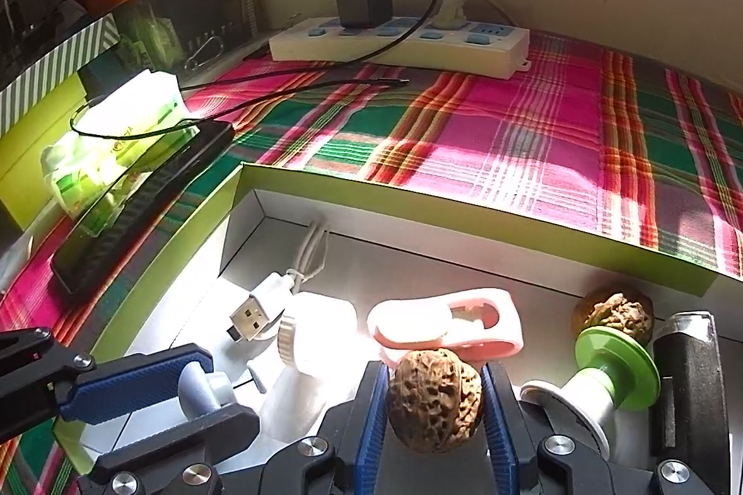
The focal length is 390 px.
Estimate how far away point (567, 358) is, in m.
0.131
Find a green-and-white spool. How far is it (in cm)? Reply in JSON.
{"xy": [607, 379], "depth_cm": 10.2}
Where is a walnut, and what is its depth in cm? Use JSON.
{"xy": [435, 398], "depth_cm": 10.1}
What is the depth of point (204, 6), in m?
0.327
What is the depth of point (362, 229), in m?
0.163
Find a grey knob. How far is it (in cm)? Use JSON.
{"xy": [198, 388], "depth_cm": 10.0}
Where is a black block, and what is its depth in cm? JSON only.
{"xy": [689, 388], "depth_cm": 9.5}
